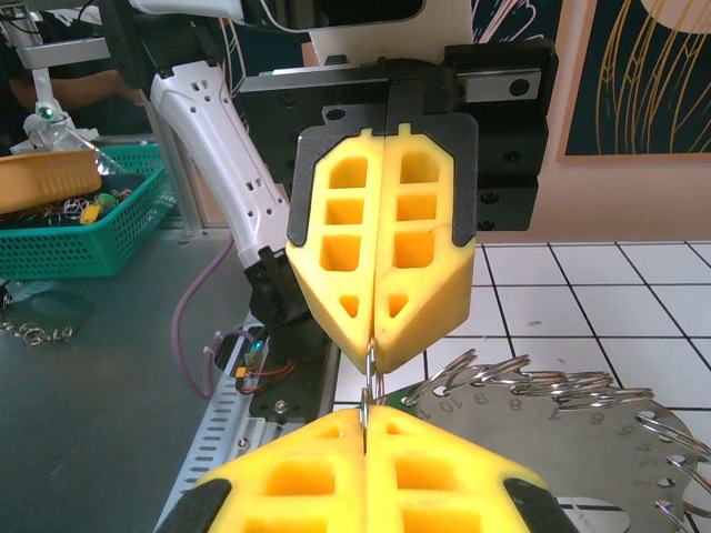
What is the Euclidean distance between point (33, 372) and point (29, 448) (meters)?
0.120

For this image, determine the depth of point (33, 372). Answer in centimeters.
52.7

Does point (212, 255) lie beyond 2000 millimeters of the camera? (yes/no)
no

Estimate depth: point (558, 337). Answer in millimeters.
516

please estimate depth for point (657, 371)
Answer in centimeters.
46.5

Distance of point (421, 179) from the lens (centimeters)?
12.8

